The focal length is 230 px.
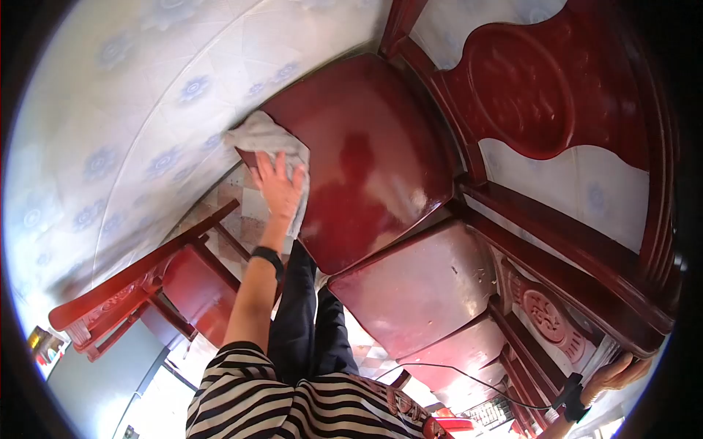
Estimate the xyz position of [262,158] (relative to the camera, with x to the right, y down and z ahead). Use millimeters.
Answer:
(-173, -114, 428)

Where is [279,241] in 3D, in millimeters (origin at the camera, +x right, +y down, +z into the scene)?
(-120, 49, 385)

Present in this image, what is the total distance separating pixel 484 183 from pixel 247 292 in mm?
471

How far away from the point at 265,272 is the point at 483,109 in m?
0.416

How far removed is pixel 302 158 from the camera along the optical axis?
448mm

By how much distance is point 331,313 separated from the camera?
783mm

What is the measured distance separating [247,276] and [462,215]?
1.682ft

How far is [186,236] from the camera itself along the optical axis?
0.568 m

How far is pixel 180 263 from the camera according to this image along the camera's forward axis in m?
0.665

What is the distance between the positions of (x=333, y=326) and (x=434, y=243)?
448mm

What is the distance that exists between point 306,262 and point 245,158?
35.8 centimetres

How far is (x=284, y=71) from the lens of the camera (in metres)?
0.345

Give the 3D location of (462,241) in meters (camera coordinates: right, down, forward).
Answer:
(0.290, 0.070, 0.511)

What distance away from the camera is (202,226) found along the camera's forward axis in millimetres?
664

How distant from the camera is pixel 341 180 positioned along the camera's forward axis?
1045 mm

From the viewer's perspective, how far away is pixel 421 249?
51.6 cm

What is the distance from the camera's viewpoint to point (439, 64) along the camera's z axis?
15.74 inches
